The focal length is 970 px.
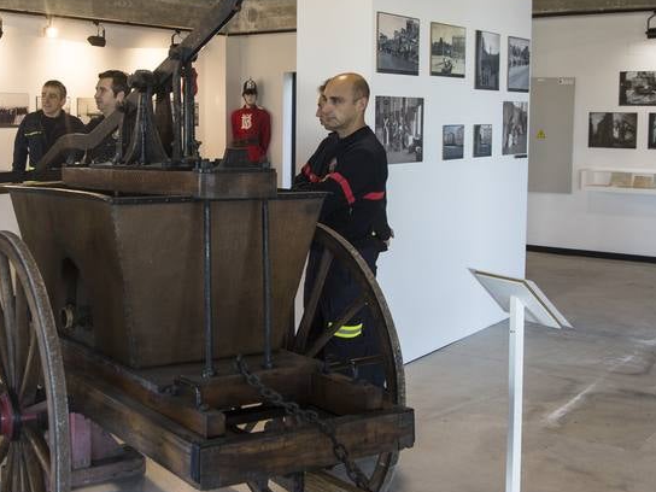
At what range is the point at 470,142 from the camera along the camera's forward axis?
7.28 meters

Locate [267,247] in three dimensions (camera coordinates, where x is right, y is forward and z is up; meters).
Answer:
(-0.18, 2.87, 0.00)

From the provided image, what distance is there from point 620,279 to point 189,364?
8.24 meters

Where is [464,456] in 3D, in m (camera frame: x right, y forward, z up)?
(0.66, 4.74, -1.02)

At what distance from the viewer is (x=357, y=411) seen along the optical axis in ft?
9.09

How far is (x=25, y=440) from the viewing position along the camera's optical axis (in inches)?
120

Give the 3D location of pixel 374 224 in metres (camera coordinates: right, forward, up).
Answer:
(0.24, 4.96, 0.11)

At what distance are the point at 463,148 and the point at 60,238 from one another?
4433 mm

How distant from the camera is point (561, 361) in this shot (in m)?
6.76

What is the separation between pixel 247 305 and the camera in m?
3.08

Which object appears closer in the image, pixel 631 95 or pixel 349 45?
pixel 349 45

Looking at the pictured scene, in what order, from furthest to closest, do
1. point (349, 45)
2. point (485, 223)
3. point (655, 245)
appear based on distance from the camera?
point (655, 245), point (485, 223), point (349, 45)

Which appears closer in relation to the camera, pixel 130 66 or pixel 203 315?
pixel 203 315

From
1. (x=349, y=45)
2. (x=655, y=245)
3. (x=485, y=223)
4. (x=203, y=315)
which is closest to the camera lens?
(x=203, y=315)

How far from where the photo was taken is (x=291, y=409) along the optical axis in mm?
2556

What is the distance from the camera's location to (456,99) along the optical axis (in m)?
7.01

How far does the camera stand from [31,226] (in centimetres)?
351

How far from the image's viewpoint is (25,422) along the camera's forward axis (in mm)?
3036

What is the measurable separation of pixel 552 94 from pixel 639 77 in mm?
1073

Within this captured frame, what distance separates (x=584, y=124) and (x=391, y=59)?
6.46 meters

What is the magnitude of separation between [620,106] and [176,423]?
1016 centimetres

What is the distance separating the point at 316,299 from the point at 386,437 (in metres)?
1.17

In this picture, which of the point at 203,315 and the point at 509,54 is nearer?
the point at 203,315
